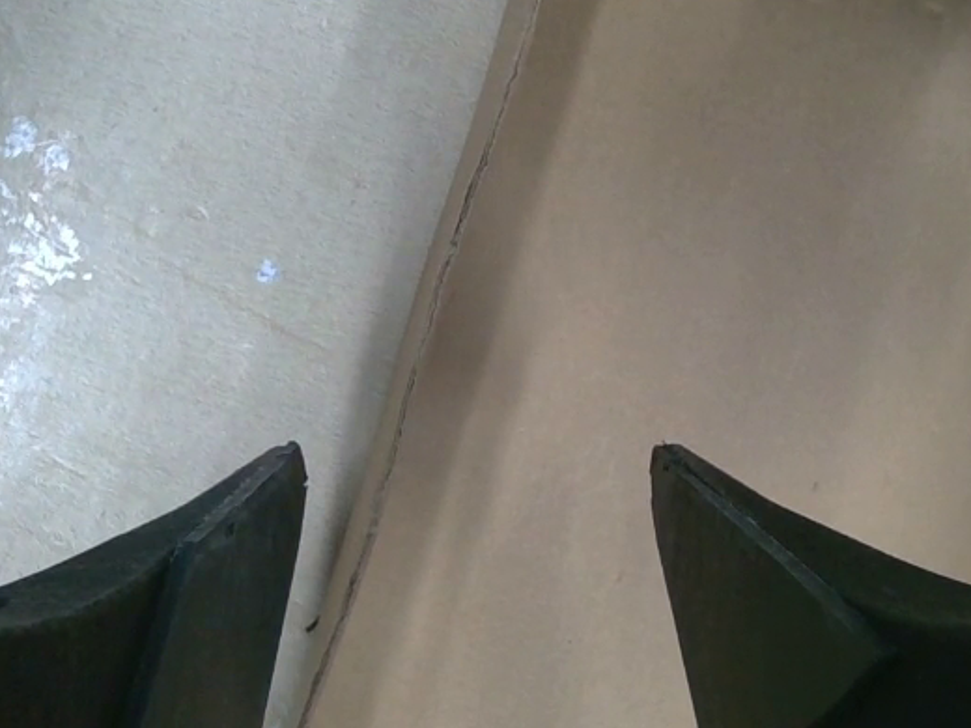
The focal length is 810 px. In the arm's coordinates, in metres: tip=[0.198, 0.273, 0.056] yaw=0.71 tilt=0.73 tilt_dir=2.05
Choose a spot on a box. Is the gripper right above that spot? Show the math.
Box: at (850, 239)
Where the gripper would land: (442, 386)
Error right in the image ~ 0.106 m
Error up in the image ~ 0.034 m
Image right, in the arm's axes = (cos(yaw), sin(yaw)) = (cos(0.71), sin(0.71)) = (0.758, 0.652)
Image up, in the arm's axes = (-sin(yaw), cos(yaw)) = (-0.652, 0.758)
Move = error right * image right + error up * image up = 0.106 * (0.758, 0.652) + 0.034 * (-0.652, 0.758) = (0.058, 0.095) m
New position = tip + move = (0.198, 0.273) + (0.058, 0.095) = (0.256, 0.368) m
Distance to move = sqrt(0.058**2 + 0.095**2) = 0.111 m
Lined up (within 0.02 m)? 0.111 >= 0.02, so no
